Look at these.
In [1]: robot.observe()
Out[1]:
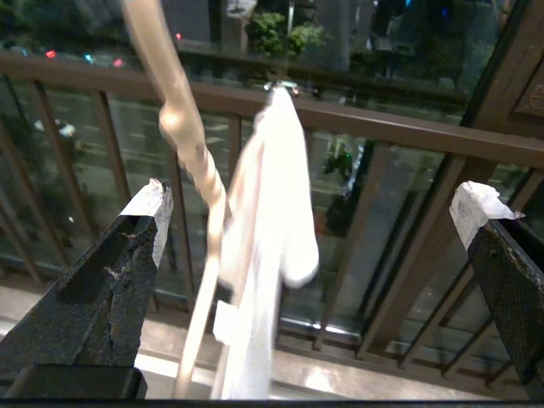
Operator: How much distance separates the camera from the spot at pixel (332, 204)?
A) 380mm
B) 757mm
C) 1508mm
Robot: B
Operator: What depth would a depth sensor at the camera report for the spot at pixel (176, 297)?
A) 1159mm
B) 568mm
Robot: A
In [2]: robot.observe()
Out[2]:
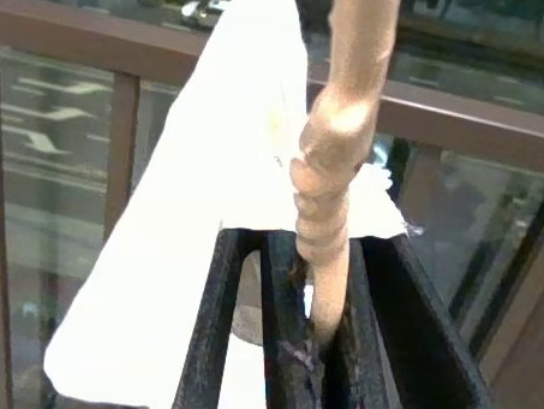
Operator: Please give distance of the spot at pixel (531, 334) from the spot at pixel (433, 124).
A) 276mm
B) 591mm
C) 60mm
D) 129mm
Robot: A
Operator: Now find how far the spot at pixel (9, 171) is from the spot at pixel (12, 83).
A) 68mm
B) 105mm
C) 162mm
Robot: B
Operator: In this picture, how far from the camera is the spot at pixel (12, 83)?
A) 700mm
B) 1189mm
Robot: A
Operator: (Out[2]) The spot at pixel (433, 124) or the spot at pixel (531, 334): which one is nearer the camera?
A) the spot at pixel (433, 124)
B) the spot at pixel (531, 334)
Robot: A
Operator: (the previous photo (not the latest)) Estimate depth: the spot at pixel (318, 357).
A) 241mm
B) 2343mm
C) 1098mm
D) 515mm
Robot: C
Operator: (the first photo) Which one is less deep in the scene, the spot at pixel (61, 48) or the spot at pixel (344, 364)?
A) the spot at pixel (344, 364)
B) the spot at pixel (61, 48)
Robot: B
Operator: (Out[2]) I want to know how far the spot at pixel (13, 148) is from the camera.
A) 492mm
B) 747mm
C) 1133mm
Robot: B
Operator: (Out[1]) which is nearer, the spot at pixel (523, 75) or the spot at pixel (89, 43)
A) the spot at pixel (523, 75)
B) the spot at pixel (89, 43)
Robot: A
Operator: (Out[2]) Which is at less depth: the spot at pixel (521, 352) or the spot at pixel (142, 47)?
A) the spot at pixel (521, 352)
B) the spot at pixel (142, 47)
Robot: B
